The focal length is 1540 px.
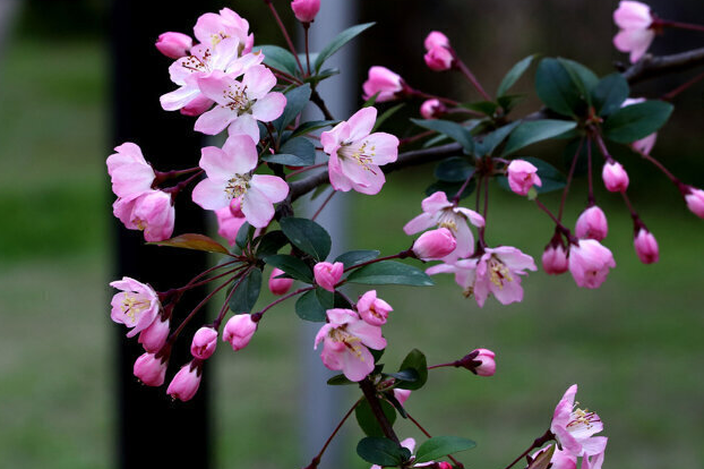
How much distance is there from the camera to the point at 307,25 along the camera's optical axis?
996 millimetres

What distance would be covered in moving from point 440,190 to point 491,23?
6807mm

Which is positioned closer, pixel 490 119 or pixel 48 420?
pixel 490 119

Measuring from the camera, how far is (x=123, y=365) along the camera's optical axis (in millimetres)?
2755

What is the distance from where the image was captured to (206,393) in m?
2.87

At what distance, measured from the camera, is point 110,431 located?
5200 mm

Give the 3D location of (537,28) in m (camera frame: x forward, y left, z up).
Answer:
(7.66, -0.91, 1.02)

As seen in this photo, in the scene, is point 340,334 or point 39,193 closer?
point 340,334

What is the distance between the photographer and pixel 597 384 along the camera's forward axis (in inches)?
216

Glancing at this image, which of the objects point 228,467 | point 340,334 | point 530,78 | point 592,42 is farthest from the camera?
point 592,42

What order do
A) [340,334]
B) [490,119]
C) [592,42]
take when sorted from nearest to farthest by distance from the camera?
1. [340,334]
2. [490,119]
3. [592,42]

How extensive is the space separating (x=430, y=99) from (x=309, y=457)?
12.6ft

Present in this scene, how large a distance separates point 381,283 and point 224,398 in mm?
4672

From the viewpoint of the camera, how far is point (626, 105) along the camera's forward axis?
3.69 ft

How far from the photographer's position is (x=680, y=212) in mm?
7549

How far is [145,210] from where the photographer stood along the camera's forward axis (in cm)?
92

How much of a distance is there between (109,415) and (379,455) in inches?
178

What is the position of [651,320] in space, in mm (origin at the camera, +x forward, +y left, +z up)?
(6244, -1192, -339)

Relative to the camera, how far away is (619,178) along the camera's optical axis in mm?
1082

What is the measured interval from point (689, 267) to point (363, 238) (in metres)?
1.46

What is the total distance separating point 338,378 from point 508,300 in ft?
0.40

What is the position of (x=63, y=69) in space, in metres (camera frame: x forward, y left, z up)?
(11.52, 2.18, 1.25)

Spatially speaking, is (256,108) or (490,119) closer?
(256,108)
